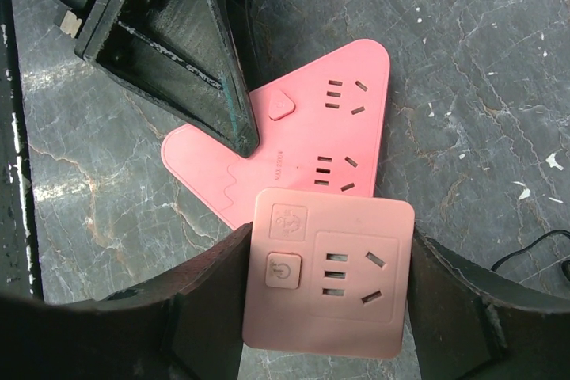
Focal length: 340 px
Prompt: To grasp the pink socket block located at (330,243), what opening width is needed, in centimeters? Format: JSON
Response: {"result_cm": 5.7}

